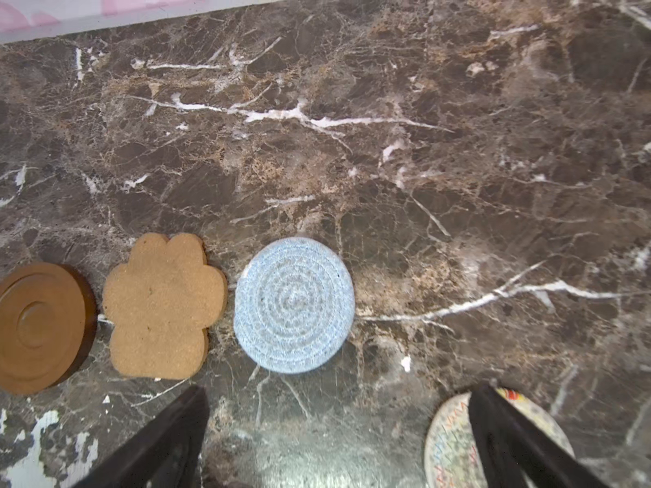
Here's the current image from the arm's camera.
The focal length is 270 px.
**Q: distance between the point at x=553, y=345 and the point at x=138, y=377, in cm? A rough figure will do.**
Around 35 cm

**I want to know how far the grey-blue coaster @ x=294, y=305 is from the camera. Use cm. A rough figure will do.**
Around 24 cm

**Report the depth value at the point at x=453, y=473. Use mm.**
Around 201 mm

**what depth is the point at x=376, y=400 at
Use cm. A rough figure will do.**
Around 22 cm

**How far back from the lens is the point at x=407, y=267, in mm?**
Around 232 mm

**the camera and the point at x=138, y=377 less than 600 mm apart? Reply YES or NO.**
YES

